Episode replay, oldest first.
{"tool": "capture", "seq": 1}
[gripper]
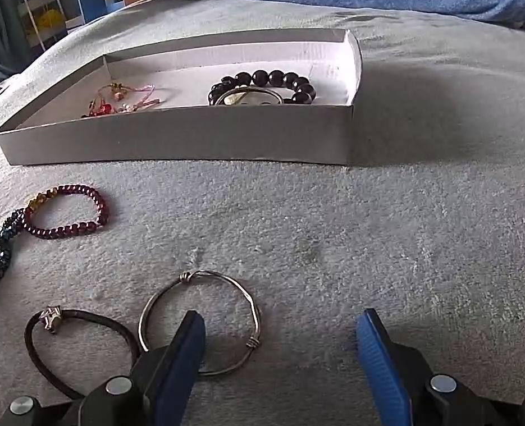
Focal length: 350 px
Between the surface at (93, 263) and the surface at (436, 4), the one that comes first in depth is the surface at (93, 263).
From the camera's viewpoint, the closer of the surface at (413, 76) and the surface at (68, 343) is the surface at (68, 343).
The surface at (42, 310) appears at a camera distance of 14 centimetres.
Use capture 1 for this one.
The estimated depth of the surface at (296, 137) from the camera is 18 centimetres.
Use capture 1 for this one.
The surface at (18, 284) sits 15 centimetres from the camera.
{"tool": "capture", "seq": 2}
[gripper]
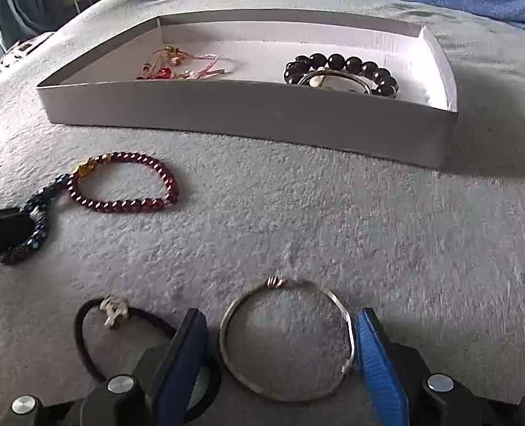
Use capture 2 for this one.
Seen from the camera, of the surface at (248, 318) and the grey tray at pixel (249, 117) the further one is the grey tray at pixel (249, 117).
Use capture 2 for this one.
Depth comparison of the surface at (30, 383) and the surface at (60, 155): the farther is the surface at (60, 155).
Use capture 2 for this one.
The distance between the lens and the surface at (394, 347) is 9 centimetres.
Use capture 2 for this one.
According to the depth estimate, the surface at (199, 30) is 34 centimetres from the camera.
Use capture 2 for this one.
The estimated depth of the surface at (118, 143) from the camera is 21 centimetres.
